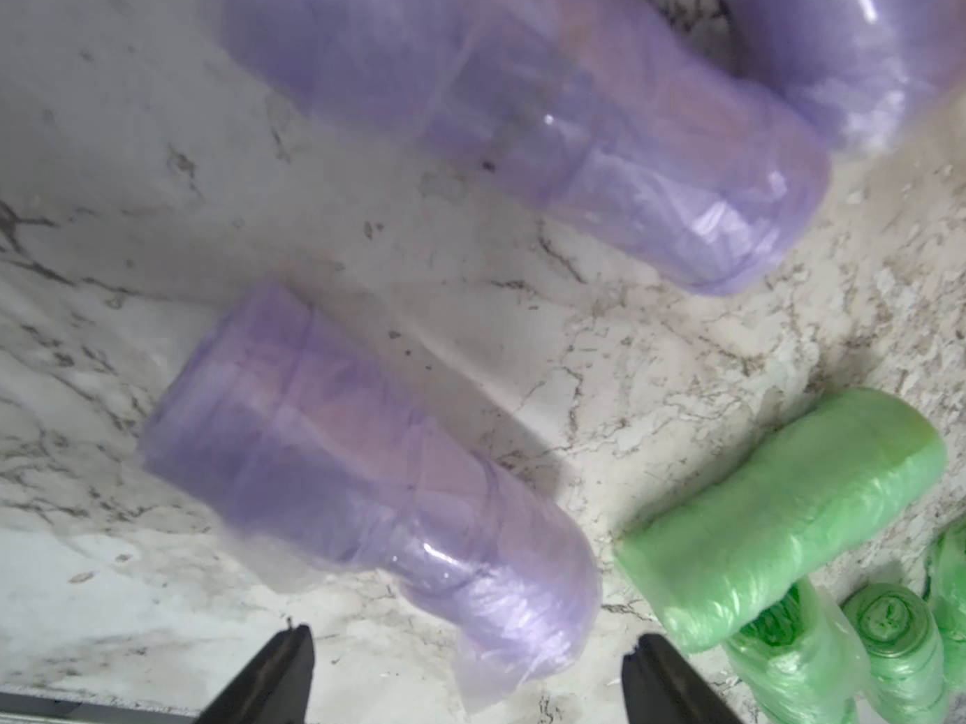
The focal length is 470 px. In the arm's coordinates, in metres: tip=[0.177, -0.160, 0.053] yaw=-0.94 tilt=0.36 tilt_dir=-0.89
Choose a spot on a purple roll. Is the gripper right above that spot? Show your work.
Purple roll: pixel (506, 61)
Where the gripper would land: (455, 627)
Error right in the image ≈ 0.010 m
Error up in the image ≈ 0.097 m
Image right, in the arm's axes = (cos(yaw), sin(yaw)) = (cos(-0.94), sin(-0.94)) = (0.590, -0.808)
Image up, in the arm's axes = (-sin(yaw), cos(yaw)) = (0.808, 0.590)
Move = error right × image right + error up × image up = 0.010 × (0.590, -0.808) + 0.097 × (0.808, 0.590) = (0.084, 0.049) m
Target = tip + move = (0.177, -0.160) + (0.084, 0.049) = (0.261, -0.111) m
Distance to move = √(0.084² + 0.049²) = 0.097 m
Lined up (within 0.02 m)? 0.097 ≥ 0.02, so no
